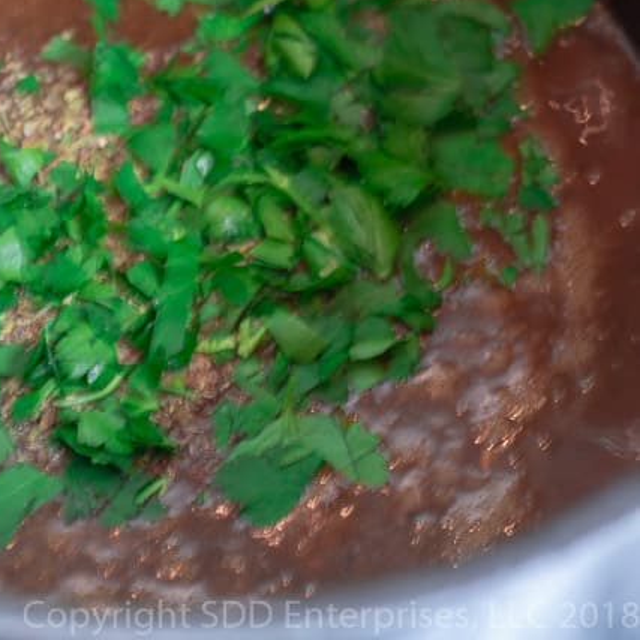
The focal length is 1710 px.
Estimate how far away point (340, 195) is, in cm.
26.6
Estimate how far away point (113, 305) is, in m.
0.257
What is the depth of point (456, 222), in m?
0.268
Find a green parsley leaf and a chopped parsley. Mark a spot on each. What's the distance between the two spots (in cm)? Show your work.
Green parsley leaf: at (176, 302), depth ~ 25.5 cm
Chopped parsley: at (222, 222), depth ~ 26.3 cm
Difference across the image ~ 1.4 cm
Depth difference = 26.3 - 25.5 = 0.8 cm
Total distance = sqrt(difference across the image**2 + depth difference**2) = sqrt(1.4**2 + 0.8**2) = 1.6 cm
